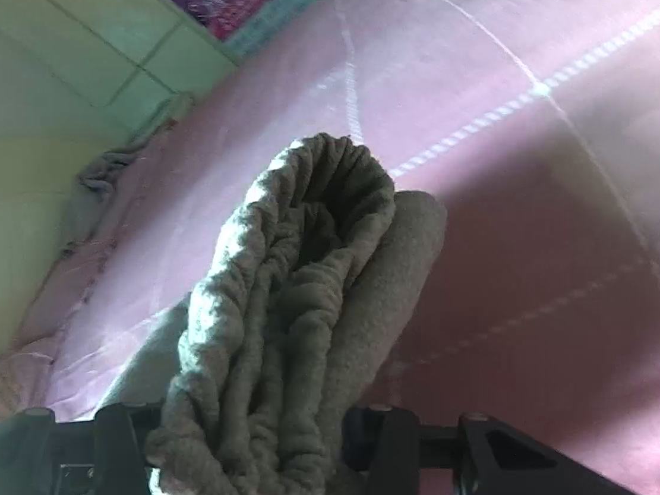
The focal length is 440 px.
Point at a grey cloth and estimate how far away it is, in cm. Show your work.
Position in the image: (306, 295)
Edges: (195, 287), (376, 370)
Size in the image = sqrt((376 - 195)^2 + (370 - 287)^2) = 199 px
True size: about 5.8 cm
Depth = focal length * true size / size in the image = 440 * 5.8 / 199 = 12.8 cm
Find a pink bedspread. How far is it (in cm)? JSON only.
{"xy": [537, 62], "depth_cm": 24.1}
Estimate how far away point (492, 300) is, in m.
0.192
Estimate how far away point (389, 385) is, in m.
0.212
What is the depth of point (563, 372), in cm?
14.7
